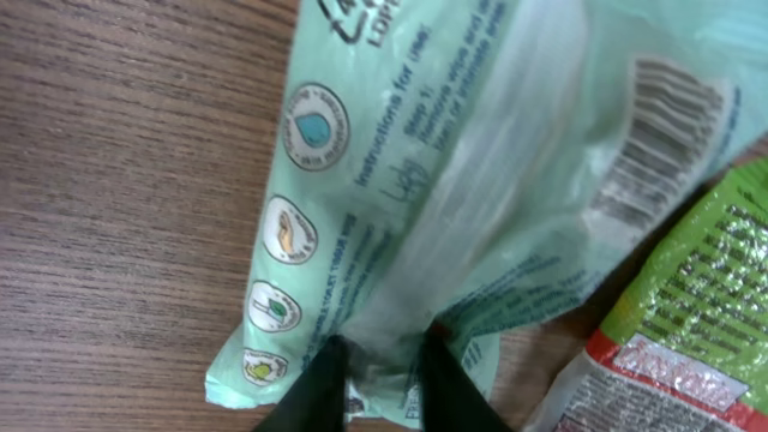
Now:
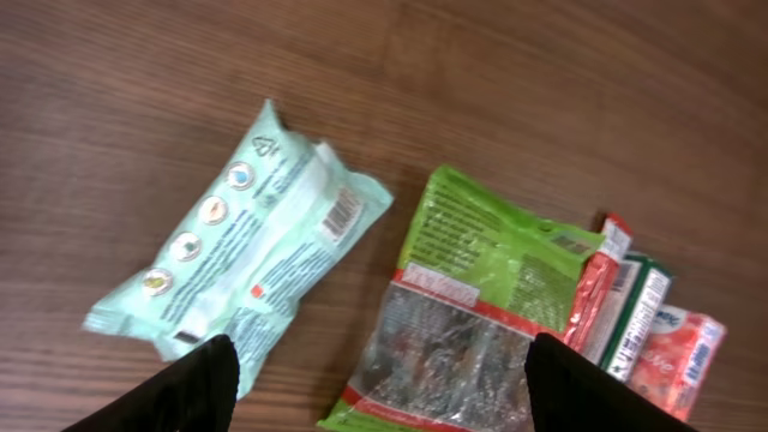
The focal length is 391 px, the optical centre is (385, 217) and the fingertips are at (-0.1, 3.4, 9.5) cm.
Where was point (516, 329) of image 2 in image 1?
out of view
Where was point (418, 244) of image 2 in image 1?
[663, 303]
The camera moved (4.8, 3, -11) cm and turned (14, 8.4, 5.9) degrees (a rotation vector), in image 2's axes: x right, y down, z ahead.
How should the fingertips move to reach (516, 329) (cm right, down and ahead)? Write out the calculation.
In image 1: out of view, so can't triangulate
Depth ≈ 24.1 cm
Right of the camera ≈ 8.2 cm
Down from the camera ≈ 7.0 cm
From the fingertips = (right, down, depth) − fingertips = (8.2, 7.0, 24.1) − (-0.1, 3.4, 9.5) = (8.3, 3.6, 14.6) cm
If I closed now, would that point be between the fingertips? no
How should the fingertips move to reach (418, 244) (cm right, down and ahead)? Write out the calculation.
In image 1: (663, 303)
Lens distortion: small
Corrected for the turn = (663, 303) rotated by (-14, -8.4, -5.9) degrees = (613, 371)
Disparity in x = 613 − 418 = 195 px
Pixels from centre = 613 − 385 = 228 px
Depth = (focal length × move right − pixels from centre × move ahead) / disparity = (391 × 4.8 − 228 × (-11)) / 195 = (1876.8 − (-2508)) / 195 = 4384.8 / 195 = 22.5 cm
Right of the camera = (x − centre x) × depth / focal length = (418 − 385) × 22.5 / 391 = 1.9 cm
Down from the camera = (y − centre y) × depth / focal length = (244 − 217) × 22.5 / 391 = 1.6 cm
From the fingertips = (right, down, depth) − fingertips = (1.9, 1.6, 22.5) − (-0.1, 3.4, 9.5) = (2.0, -1.8, 13.0) cm
If I closed now, would that point be between the fingertips? no
